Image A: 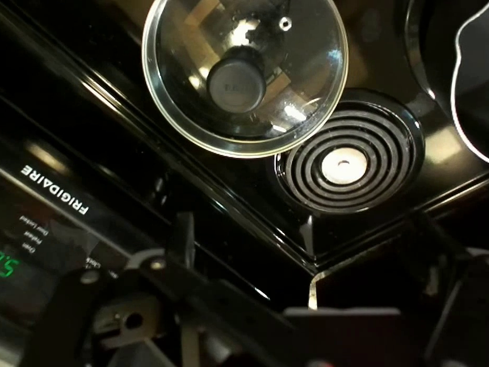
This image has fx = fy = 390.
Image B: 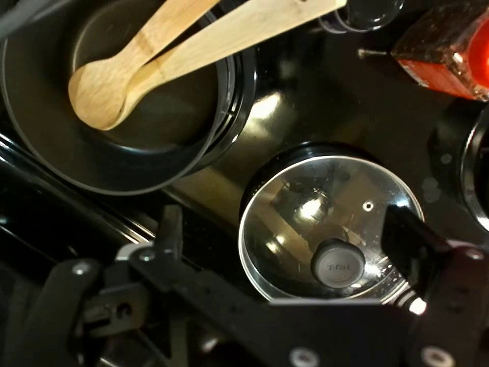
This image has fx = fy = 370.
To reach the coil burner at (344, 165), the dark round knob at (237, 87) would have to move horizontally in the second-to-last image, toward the right.
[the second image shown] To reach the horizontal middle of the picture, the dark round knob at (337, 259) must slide left.
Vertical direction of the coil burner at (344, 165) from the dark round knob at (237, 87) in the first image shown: down
